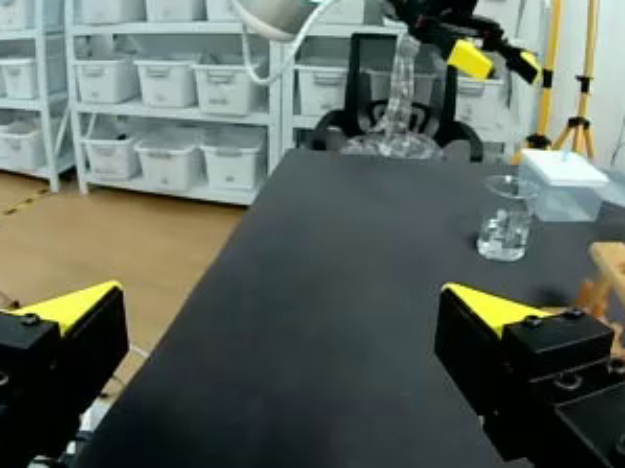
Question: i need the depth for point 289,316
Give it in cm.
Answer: 38.7 cm

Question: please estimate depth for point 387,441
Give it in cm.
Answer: 26.9 cm

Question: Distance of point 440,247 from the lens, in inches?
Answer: 19.8 in

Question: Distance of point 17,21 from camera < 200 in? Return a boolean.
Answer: true

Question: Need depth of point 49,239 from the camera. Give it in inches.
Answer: 72.7 in

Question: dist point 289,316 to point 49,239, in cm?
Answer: 190.5 cm

